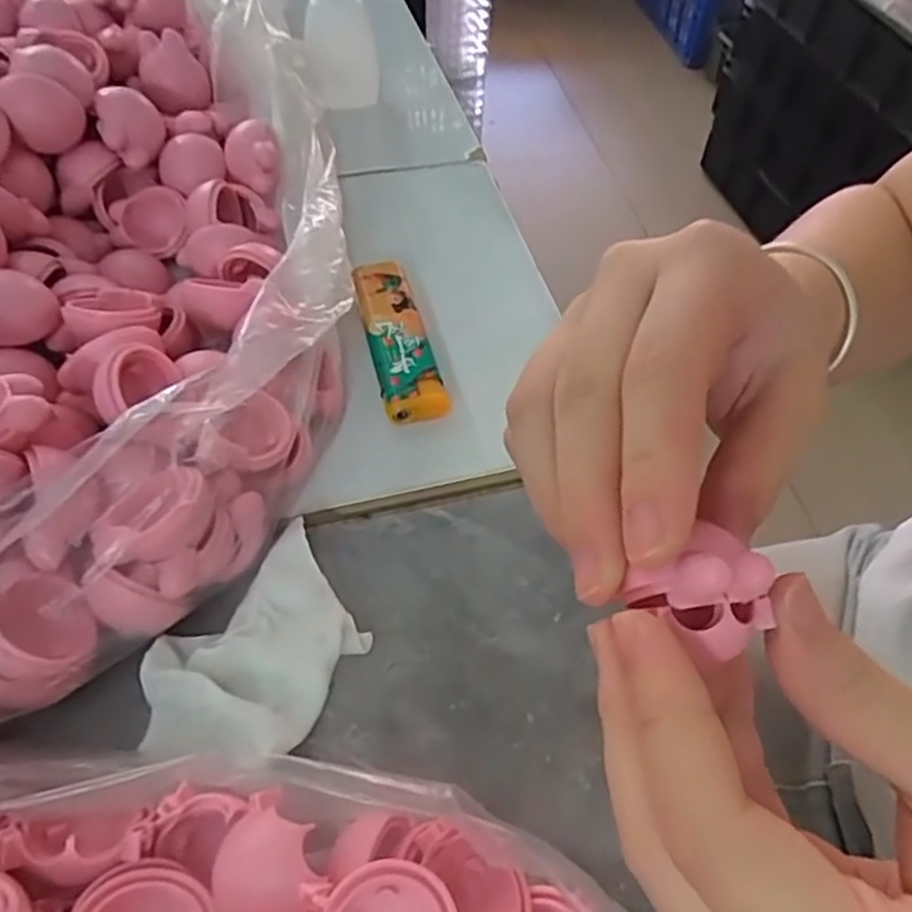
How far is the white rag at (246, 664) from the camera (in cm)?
21.3
